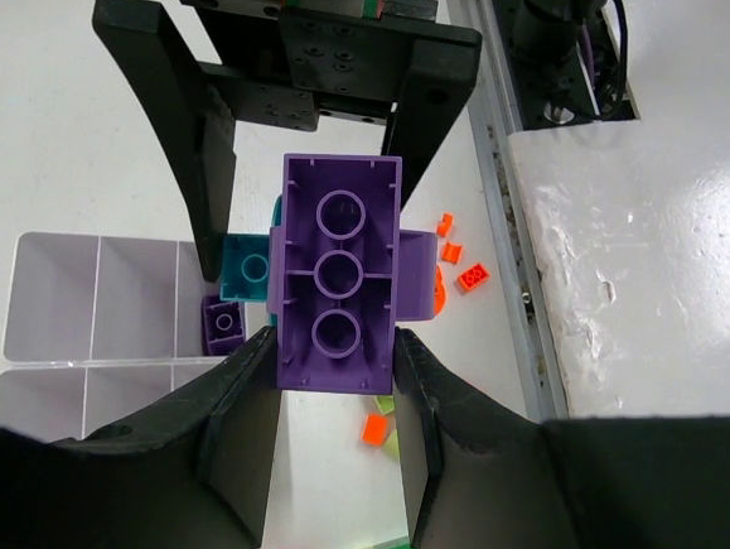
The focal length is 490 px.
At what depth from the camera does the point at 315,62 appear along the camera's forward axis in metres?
0.172

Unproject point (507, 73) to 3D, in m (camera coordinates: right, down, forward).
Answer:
(0.150, -0.211, 0.523)

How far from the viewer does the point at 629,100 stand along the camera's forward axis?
1.661ft

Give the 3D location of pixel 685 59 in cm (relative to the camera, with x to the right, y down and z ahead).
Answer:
(33.1, -22.2, 51.7)

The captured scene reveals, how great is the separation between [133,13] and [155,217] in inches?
14.88

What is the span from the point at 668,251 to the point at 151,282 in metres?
0.466

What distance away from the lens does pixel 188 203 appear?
0.650 ft

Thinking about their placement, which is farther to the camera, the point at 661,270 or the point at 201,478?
the point at 661,270

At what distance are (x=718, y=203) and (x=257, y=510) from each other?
51.4cm

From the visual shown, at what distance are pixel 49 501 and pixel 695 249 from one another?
525mm

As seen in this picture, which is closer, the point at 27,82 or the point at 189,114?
the point at 189,114

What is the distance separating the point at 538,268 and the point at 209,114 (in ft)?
1.136

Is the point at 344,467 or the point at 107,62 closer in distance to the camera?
the point at 344,467

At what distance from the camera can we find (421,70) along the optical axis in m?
0.143

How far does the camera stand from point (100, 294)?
0.349 m

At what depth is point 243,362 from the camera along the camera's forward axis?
4.35 inches

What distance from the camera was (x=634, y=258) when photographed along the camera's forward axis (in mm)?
449

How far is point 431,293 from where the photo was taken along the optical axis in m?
0.173

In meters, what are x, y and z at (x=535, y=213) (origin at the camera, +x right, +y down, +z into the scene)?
(0.160, -0.057, 0.467)

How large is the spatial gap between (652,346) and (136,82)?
433mm

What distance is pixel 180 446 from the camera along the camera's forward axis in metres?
0.065

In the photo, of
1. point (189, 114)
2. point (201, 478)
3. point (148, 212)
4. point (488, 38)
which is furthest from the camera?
point (488, 38)

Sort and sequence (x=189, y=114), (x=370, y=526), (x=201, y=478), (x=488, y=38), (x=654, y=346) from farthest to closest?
(x=488, y=38)
(x=654, y=346)
(x=370, y=526)
(x=189, y=114)
(x=201, y=478)
